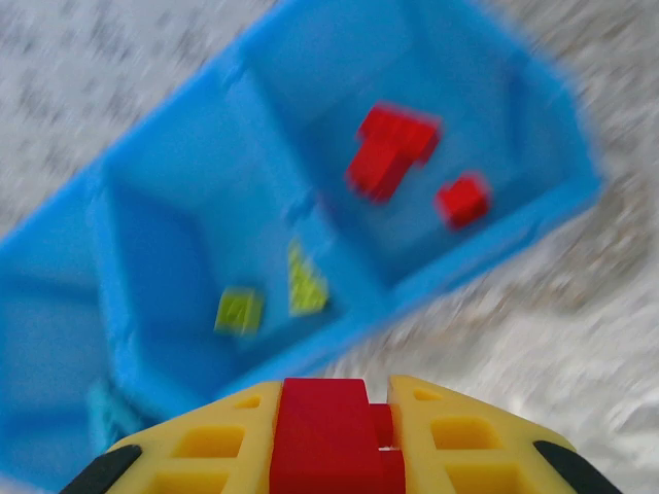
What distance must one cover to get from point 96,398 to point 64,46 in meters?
0.36

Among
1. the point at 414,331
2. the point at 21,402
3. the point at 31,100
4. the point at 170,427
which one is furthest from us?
the point at 31,100

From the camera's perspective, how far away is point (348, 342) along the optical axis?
270mm

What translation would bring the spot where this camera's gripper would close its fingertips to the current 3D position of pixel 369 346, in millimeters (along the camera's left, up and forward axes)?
(-29, -42, 220)

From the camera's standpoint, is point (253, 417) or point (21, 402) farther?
point (21, 402)

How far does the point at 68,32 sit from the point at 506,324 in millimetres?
494

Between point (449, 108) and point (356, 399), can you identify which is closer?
point (356, 399)

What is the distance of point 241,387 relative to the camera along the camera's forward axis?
0.28 metres

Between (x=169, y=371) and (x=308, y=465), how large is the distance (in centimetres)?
23.9

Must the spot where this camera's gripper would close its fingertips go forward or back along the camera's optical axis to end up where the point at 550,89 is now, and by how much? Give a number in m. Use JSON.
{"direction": "forward", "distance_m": 0.105}

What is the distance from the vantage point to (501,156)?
1.004 ft

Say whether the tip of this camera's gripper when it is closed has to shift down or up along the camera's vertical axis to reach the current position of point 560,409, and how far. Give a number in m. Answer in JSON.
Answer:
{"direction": "down", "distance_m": 0.066}

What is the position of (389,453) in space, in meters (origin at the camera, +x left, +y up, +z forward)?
(-0.011, -0.038, 0.074)

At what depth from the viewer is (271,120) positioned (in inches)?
10.72

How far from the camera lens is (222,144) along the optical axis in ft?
1.24

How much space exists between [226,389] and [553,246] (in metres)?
0.25

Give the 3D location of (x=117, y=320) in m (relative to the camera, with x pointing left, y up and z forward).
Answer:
(0.147, -0.051, 0.276)

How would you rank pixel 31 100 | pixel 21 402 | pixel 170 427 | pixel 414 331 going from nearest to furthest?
pixel 170 427 → pixel 414 331 → pixel 21 402 → pixel 31 100

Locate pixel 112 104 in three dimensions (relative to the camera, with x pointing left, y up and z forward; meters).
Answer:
(0.266, 0.175, 0.486)

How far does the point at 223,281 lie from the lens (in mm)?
386

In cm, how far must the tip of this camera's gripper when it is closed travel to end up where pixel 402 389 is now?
1.8

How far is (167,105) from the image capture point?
12.89 inches

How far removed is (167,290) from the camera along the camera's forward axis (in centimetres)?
32.3

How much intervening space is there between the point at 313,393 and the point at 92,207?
12.53 inches

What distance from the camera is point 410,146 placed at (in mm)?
322

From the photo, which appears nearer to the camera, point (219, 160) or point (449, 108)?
point (449, 108)

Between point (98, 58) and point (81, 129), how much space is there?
0.10 meters
